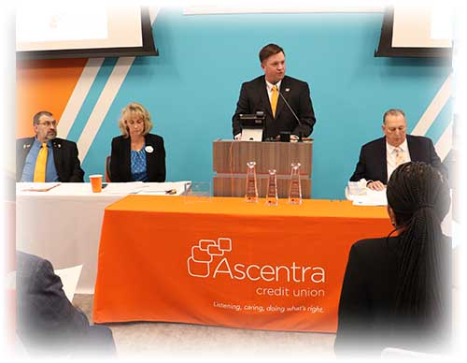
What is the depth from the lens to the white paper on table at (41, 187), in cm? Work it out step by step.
Opposite edges: (22, 190), (60, 183)
True span across the view ≈ 25.1 cm
Apparent span = sqrt((60 - 22)^2 + (190 - 183)^2) = 39 px
Focal length ≈ 500 px
Depth = focal length * true span / apparent span = 500 * 25.1 / 39 = 321.8 cm
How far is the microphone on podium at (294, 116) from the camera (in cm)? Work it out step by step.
Opposite edges: (280, 91), (299, 141)
True span across the view ≈ 38.7 cm
Apparent span = sqrt((299 - 280)^2 + (141 - 91)^2) = 53 px
Depth = focal length * true span / apparent span = 500 * 38.7 / 53 = 365.1 cm
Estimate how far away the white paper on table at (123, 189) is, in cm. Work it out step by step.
Opposite edges: (102, 189), (143, 188)
True span across the view ≈ 25.9 cm
Apparent span = sqrt((143 - 102)^2 + (189 - 188)^2) = 41 px
Depth = focal length * true span / apparent span = 500 * 25.9 / 41 = 315.9 cm
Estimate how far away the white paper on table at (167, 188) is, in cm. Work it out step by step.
Opposite edges: (137, 192), (190, 188)
True span across the view ≈ 33.4 cm
Apparent span = sqrt((190 - 137)^2 + (192 - 188)^2) = 53 px
Depth = focal length * true span / apparent span = 500 * 33.4 / 53 = 315.1 cm
